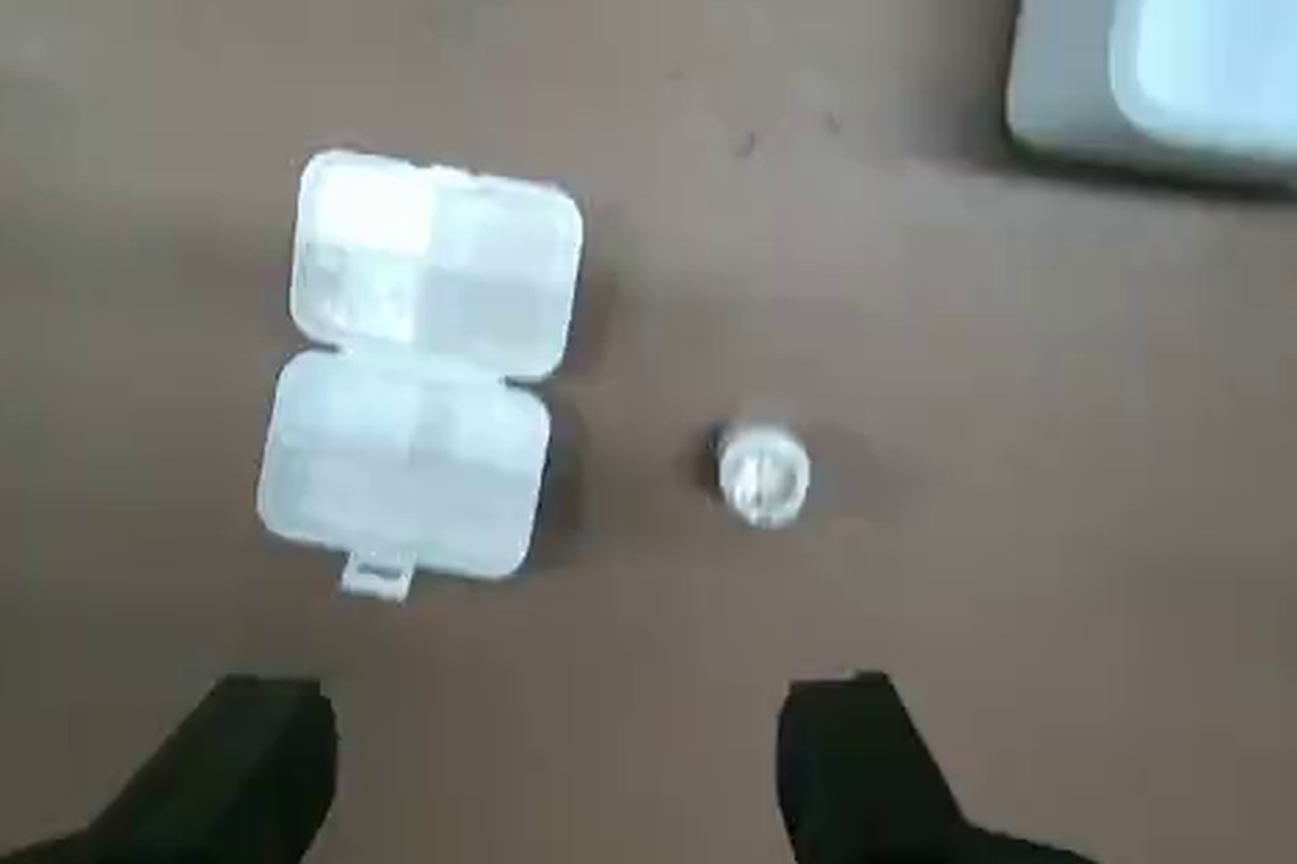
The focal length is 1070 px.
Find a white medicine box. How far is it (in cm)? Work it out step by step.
Pixel: (431, 269)
Endpoints: (386, 597), (447, 168)
Span in the image = √((447 − 386)² + (597 − 168)²) = 433 px
Physical span ≈ 16.6 cm
Depth = focal length × physical span / span in the image = 1070 × 16.6 / 433 = 41.0 cm
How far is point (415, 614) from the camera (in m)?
0.450
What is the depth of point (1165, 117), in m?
0.299
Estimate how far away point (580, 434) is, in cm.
43.6
